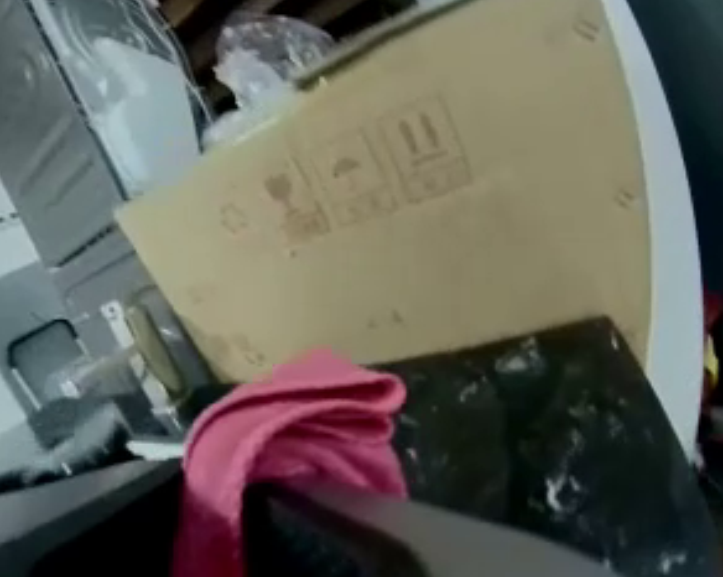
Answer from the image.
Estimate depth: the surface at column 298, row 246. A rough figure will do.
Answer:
0.34 m.
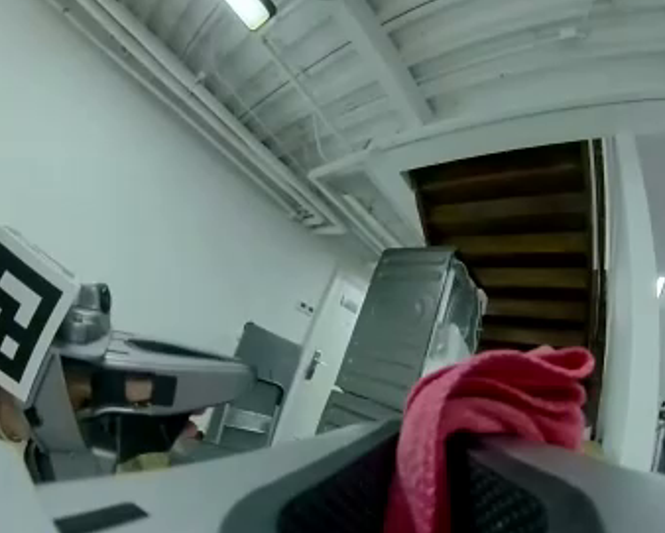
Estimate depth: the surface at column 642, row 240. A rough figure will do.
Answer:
0.72 m.
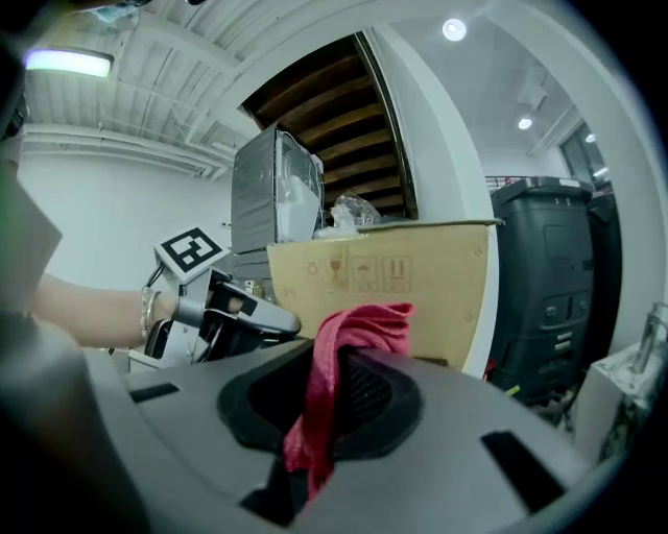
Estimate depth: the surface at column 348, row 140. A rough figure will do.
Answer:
1.45 m.
